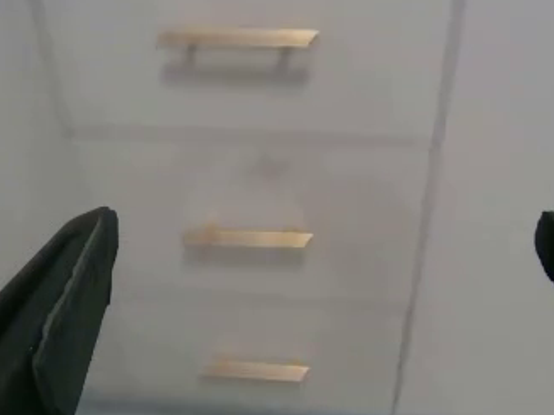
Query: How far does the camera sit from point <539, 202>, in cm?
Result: 60.1 cm
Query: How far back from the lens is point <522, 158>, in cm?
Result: 57.6 cm
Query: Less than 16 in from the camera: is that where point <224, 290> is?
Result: no
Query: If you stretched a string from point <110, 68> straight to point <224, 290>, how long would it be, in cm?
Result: 31.0 cm
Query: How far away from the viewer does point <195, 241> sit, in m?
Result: 0.684 m
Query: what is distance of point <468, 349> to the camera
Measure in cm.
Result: 73.7 cm
